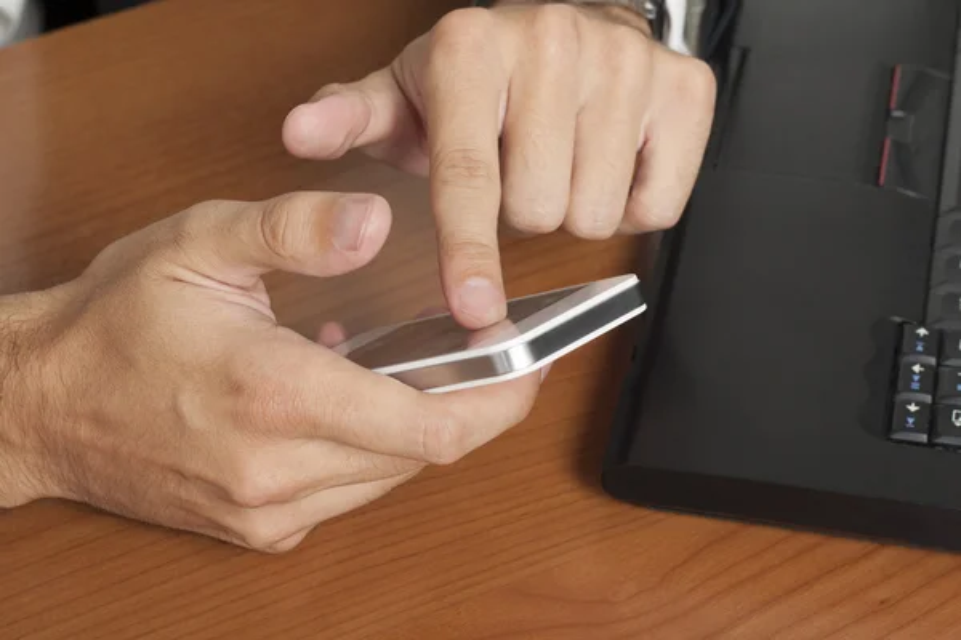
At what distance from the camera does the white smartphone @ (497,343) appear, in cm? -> 55.7 cm
